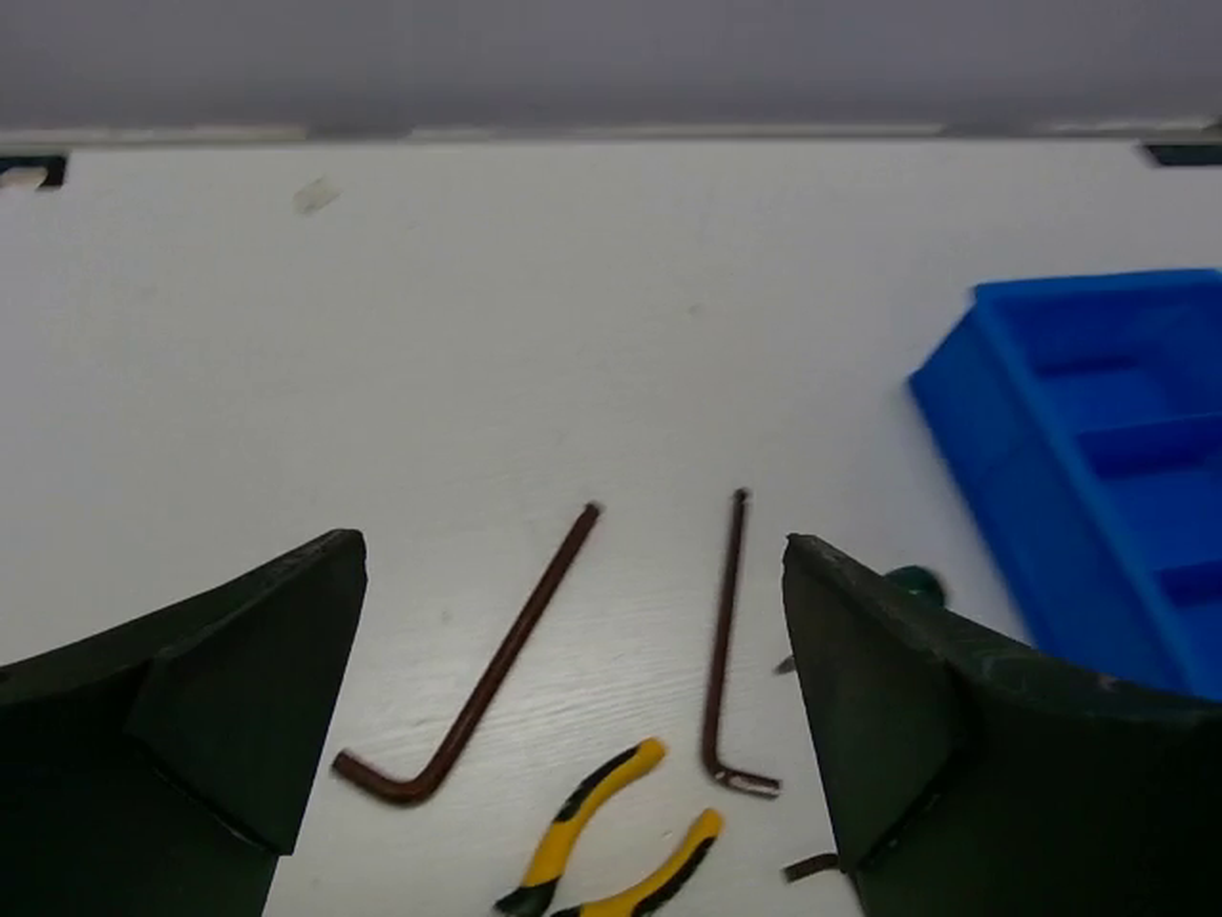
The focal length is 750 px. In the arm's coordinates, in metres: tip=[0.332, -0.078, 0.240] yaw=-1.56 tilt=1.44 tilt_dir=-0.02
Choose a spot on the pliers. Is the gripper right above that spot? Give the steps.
Pliers: at (631, 765)
Where the gripper would land: (501, 763)
Error right in the picture ≈ 0.058 m
Error up in the picture ≈ -0.002 m
Picture right, in the arm's axes = (cos(yaw), sin(yaw)) = (cos(-1.56), sin(-1.56)) = (0.011, -1.000)
Picture up, in the arm's axes = (-sin(yaw), cos(yaw)) = (1.000, 0.011)
Move = error right × picture right + error up × picture up = 0.058 × (0.011, -1.000) + (-0.002) × (1.000, 0.011) = (-0.001, -0.058) m
Goal = tip + move = (0.332, -0.078) + (-0.001, -0.058) = (0.331, -0.136) m
Length of the move = √((-0.001)² + (-0.058)²) = 0.058 m
Lined up (within 0.02 m)? 0.058 ≥ 0.02, so no
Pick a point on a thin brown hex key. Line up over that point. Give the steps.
Thin brown hex key: at (413, 791)
Where the gripper would land: (501, 763)
Error right in the picture ≈ -0.038 m
Error up in the picture ≈ -0.014 m
Picture right, in the arm's axes = (cos(yaw), sin(yaw)) = (cos(-1.56), sin(-1.56)) = (0.011, -1.000)
Picture up, in the arm's axes = (-sin(yaw), cos(yaw)) = (1.000, 0.011)
Move = error right × picture right + error up × picture up = -0.038 × (0.011, -1.000) + (-0.014) × (1.000, 0.011) = (-0.014, 0.038) m
Goal = tip + move = (0.332, -0.078) + (-0.014, 0.038) = (0.318, -0.040) m
Length of the move = √((-0.014)² + 0.038²) = 0.040 m
Lined up to begin with (within 0.02 m)? 0.040 ≥ 0.02, so no
